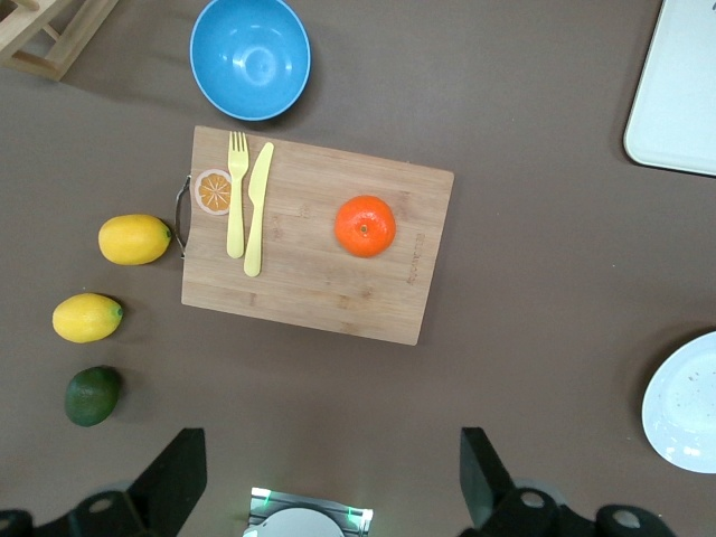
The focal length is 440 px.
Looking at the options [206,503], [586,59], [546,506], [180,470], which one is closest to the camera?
[546,506]

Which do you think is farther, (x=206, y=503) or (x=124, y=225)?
(x=206, y=503)

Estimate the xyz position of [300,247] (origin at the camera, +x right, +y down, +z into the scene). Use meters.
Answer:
(-0.080, -0.034, 0.570)

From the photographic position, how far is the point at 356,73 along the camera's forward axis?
1.737 feet

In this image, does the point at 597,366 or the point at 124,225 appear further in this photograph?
the point at 597,366

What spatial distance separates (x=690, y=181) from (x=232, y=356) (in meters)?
0.66

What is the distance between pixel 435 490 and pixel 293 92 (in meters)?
0.60

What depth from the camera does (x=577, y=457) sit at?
651 millimetres

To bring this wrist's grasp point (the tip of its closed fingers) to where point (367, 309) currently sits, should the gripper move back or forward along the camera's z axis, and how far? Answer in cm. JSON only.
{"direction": "forward", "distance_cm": 42.4}

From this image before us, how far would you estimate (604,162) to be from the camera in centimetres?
55.0

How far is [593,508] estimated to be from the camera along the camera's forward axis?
0.67 meters

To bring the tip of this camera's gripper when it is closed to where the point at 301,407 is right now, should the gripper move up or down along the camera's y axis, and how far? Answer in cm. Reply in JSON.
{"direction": "down", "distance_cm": 13.6}

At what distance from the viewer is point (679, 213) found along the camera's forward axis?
56.3cm

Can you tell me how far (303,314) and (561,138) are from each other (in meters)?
0.40

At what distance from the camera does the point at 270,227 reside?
564 millimetres

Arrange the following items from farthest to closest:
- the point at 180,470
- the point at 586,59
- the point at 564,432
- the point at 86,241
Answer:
the point at 564,432 > the point at 86,241 > the point at 586,59 > the point at 180,470

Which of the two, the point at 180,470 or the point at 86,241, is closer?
the point at 180,470

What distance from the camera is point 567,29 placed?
0.51 meters

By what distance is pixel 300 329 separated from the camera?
60.9cm

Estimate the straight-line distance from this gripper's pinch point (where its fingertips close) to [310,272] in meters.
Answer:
0.42

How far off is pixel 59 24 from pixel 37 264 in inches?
12.13

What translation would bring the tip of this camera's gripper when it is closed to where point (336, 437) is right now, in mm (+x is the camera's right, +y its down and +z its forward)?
(-28, 185, 485)

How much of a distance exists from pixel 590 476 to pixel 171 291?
0.68m

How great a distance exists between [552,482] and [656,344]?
0.26 metres

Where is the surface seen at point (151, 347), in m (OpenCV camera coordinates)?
(-0.301, 0.106, 0.618)

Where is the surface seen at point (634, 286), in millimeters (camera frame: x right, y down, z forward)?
(373, 18, 588)

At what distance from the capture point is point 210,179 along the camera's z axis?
1.794 ft
